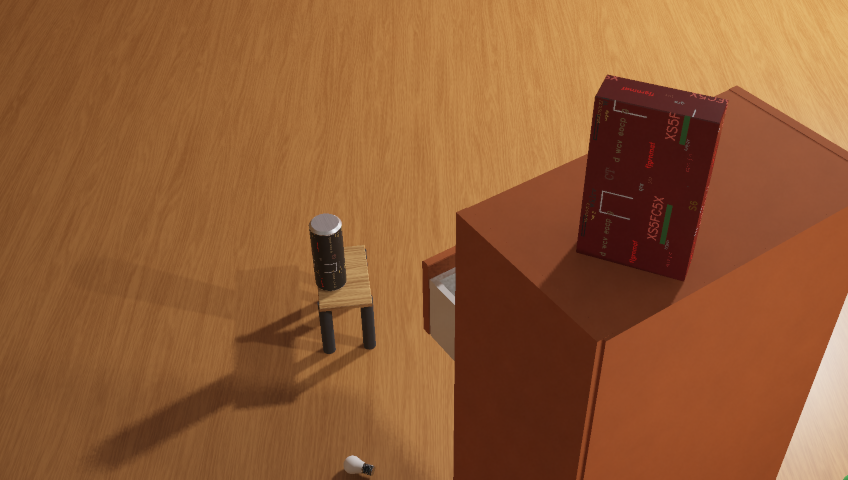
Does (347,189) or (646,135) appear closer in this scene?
(646,135)

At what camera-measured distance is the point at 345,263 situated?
5.619 ft

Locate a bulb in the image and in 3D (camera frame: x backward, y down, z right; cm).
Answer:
(358, 466), at (-151.2, 34.8, -10.1)

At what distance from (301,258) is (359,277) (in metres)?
0.247

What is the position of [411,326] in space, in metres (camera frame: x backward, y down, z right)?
(-1.760, 0.155, -0.022)

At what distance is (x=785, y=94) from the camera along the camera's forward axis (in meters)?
2.292

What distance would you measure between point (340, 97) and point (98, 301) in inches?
30.63

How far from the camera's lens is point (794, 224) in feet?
3.087

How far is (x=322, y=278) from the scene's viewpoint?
1639 millimetres

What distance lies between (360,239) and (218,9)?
101.9 centimetres

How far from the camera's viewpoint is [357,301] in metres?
1.643

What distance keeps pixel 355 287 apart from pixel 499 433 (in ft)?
2.085

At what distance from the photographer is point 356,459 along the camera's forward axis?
151.8cm

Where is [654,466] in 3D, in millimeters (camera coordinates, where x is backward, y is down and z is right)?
(-1053, 242, 247)

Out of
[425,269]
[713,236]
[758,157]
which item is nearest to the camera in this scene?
[713,236]

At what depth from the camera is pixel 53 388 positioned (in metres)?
1.665

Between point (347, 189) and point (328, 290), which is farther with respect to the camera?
point (347, 189)

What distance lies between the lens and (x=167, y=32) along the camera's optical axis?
254.3 cm
